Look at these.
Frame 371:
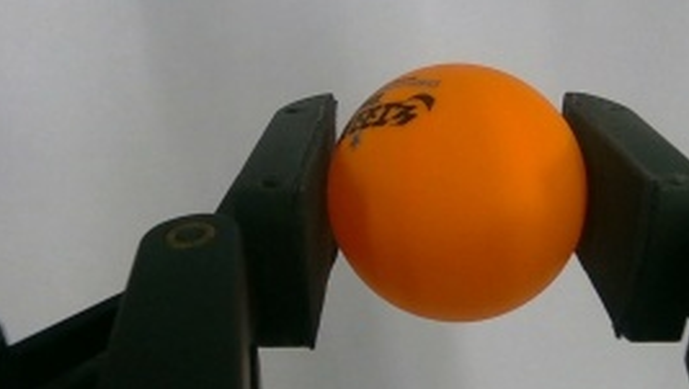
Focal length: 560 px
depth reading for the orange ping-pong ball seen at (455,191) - 8.0 centimetres.
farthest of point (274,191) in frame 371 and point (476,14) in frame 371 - Point (476,14) in frame 371.
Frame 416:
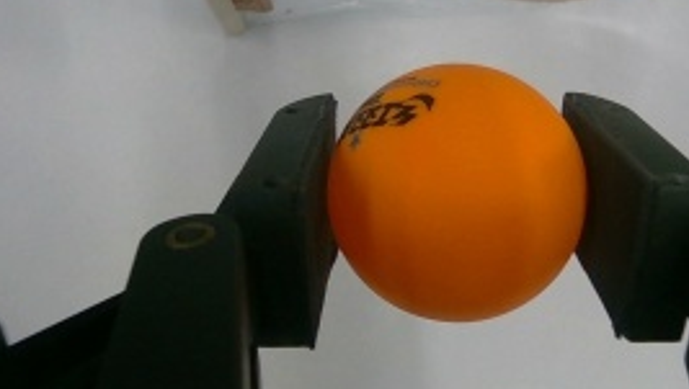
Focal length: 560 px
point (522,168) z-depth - 8.0 centimetres.
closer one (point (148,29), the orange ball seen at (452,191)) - The orange ball seen at (452,191).
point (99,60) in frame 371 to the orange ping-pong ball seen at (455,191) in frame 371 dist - 19.9 centimetres.
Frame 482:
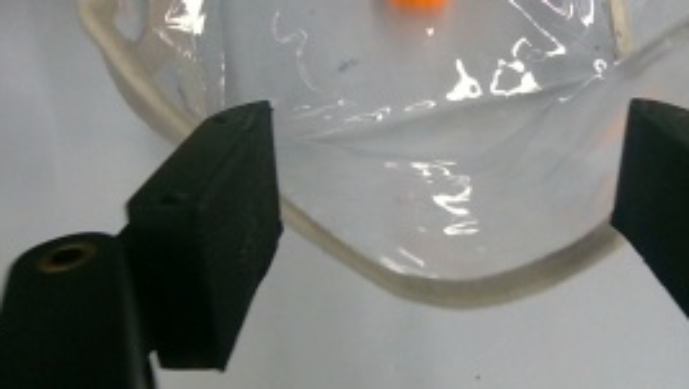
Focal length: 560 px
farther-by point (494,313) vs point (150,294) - 23.6 centimetres.
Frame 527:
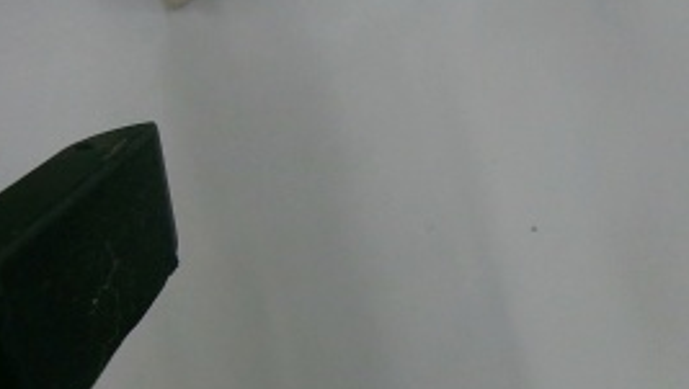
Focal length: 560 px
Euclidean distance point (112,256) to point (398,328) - 18.8 centimetres.
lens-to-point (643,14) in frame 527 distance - 23.3 centimetres.
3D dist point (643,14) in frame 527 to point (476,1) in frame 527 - 7.6 centimetres.
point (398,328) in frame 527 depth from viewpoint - 25.0 centimetres.
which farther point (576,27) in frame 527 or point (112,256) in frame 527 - Point (576,27) in frame 527.
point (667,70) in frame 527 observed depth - 23.1 centimetres.
